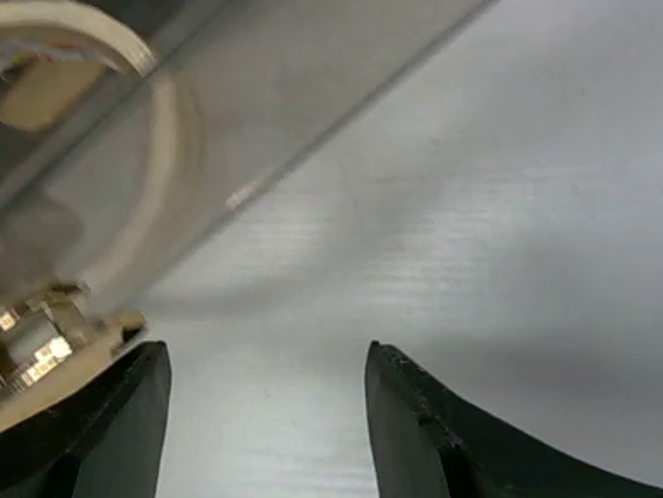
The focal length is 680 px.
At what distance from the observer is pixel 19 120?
0.716 feet

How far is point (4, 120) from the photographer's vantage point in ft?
0.703

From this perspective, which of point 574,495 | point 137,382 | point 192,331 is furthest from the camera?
point 192,331

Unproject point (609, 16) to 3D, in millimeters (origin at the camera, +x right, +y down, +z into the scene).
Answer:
(85, -72, 218)

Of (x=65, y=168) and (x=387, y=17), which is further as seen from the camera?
(x=65, y=168)

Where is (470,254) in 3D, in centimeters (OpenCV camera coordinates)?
(4.5, 0.2, 22.5)

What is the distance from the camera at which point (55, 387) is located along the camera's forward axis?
0.120 meters

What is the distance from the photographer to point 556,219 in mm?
220

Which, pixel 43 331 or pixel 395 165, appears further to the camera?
pixel 395 165

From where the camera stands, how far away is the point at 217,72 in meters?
0.247

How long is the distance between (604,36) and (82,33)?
0.519 feet

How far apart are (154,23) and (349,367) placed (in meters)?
0.147

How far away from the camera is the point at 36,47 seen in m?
0.159

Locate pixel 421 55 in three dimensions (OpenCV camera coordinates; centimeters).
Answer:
(3.0, -6.4, 23.1)

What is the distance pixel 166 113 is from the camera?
0.479 ft

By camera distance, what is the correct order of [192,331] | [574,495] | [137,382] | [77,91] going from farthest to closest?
[192,331], [77,91], [137,382], [574,495]

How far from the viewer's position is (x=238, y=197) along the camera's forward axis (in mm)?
243

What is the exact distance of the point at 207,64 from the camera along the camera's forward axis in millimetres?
248

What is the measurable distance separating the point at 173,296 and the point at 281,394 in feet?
0.178

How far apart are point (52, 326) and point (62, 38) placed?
0.231ft

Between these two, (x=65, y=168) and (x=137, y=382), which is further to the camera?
(x=65, y=168)

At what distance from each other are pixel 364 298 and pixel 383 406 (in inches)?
4.11

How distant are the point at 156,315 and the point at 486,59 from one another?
0.482 ft
